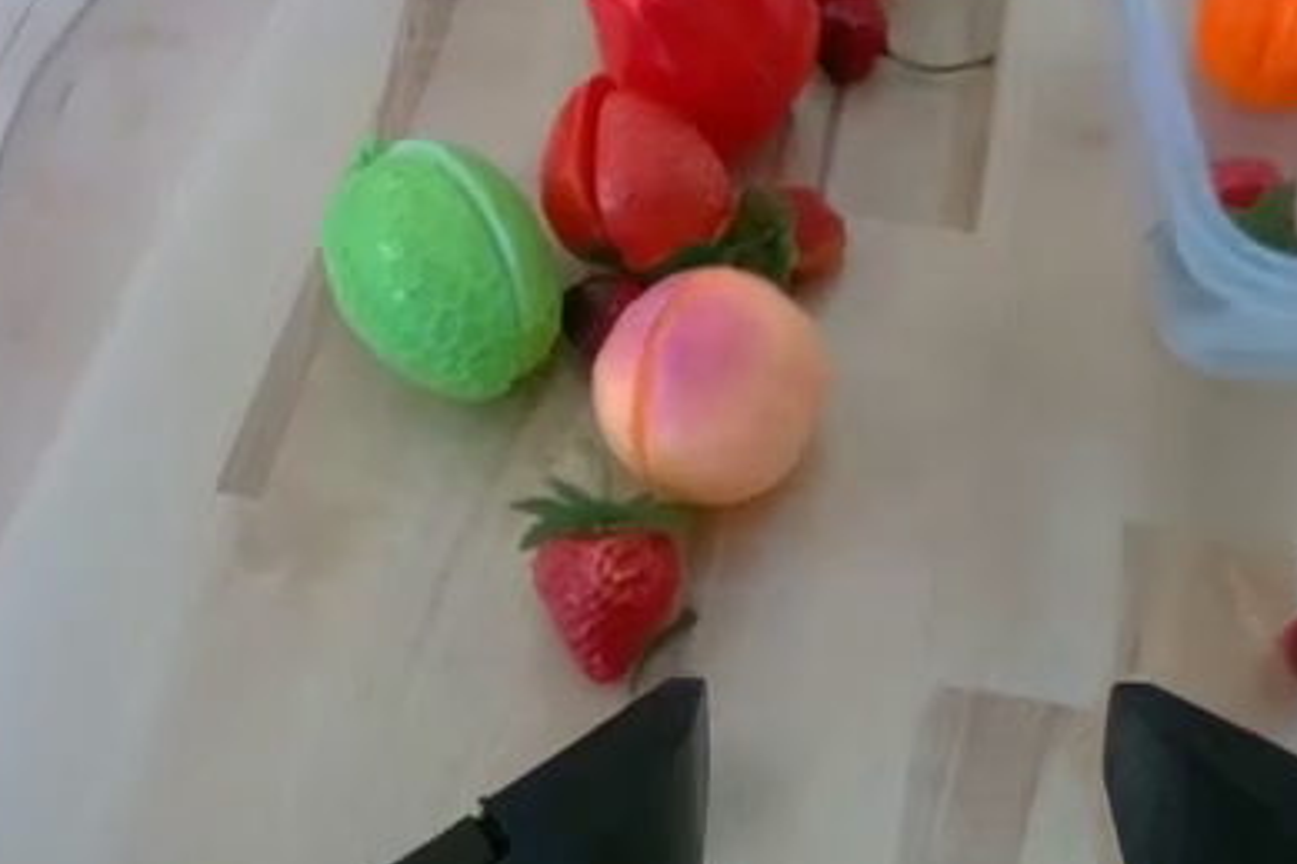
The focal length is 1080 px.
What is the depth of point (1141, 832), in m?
0.096
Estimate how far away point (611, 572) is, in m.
0.230
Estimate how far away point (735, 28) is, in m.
0.269
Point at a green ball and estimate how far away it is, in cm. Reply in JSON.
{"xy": [441, 268], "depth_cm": 24.1}
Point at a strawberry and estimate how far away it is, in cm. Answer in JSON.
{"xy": [601, 578], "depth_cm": 23.1}
